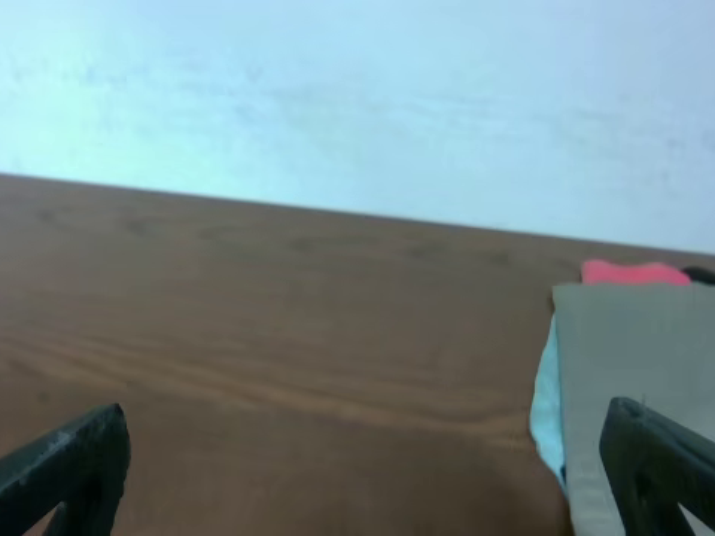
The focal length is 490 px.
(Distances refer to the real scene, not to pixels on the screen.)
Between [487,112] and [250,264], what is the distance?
30.4 centimetres

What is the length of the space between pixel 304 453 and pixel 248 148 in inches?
15.98

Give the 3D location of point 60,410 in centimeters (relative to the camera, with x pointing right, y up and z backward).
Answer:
(-19.3, -9.3, -31.4)

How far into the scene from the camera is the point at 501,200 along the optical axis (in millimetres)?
574

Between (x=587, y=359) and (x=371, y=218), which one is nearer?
(x=587, y=359)

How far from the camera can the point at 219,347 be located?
0.377 m

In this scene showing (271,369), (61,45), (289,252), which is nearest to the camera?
(271,369)

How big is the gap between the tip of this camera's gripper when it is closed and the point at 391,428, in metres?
0.238

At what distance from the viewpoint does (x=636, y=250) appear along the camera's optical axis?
564 millimetres

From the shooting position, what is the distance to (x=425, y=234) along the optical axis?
574 mm

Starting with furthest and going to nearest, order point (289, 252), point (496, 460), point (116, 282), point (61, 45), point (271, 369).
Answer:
point (61, 45)
point (289, 252)
point (116, 282)
point (271, 369)
point (496, 460)

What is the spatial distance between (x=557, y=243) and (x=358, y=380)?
343mm

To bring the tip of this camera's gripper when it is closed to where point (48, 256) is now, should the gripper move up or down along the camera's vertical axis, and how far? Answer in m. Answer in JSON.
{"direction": "up", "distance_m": 0.046}

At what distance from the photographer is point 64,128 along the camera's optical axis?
24.33 inches

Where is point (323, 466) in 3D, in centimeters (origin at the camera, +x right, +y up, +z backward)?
(-2.0, -12.0, -29.1)

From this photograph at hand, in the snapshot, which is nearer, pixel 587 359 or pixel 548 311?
pixel 587 359

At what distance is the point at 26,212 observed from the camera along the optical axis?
1.837 feet

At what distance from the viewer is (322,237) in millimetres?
551

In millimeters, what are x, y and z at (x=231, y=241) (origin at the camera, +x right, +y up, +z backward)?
(-137, 28, -526)

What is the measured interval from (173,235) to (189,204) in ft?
0.285

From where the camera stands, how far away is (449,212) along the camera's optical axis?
591mm

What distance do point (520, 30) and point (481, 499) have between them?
0.440m

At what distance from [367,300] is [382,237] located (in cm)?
13.1

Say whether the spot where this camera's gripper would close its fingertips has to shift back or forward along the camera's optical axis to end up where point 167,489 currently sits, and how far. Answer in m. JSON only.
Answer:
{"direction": "forward", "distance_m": 0.178}

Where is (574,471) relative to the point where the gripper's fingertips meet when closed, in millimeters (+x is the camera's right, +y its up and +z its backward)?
(127, -85, -186)

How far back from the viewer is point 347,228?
0.574 metres
